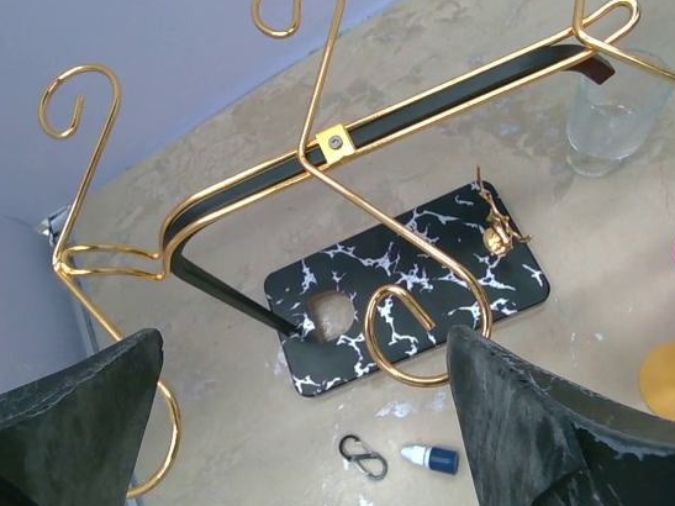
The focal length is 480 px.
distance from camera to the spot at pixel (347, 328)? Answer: Approx. 19.1 in
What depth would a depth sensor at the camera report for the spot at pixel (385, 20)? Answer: Approx. 24.5 in
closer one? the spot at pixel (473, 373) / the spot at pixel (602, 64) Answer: The spot at pixel (473, 373)
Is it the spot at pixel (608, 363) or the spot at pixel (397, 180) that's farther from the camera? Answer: The spot at pixel (397, 180)
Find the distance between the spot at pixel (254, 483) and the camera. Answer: Approx. 18.8 in
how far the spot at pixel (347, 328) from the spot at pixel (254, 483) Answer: Approx. 7.1 in
